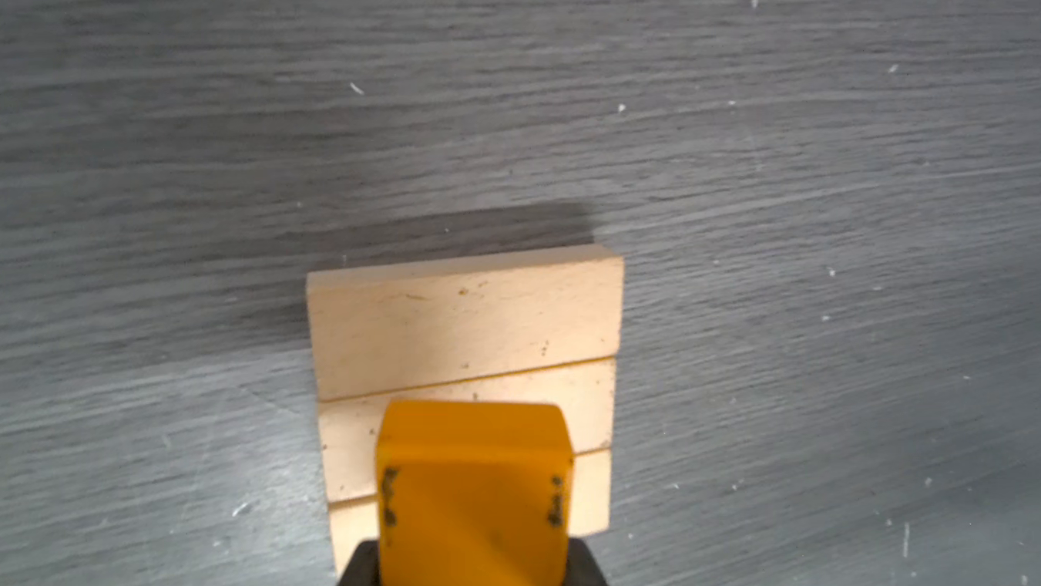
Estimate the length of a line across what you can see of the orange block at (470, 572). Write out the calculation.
Physical size ≈ 2.8 cm
Edges: (380, 570), (563, 575)
Apparent size = √((563 − 380)² + (575 − 570)²) = 183 px
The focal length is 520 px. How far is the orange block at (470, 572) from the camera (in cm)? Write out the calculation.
Distance from the camera = focal length × physical size / apparent size = 520 × 2.8 / 183 = 8.0 cm
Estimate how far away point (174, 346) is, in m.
0.117
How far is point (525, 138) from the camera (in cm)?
12.7
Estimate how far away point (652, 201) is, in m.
0.141
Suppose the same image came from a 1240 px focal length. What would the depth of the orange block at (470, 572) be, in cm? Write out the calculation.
Distance from the camera = focal length × physical size / apparent size = 1240 × 2.8 / 183 = 19.0 cm
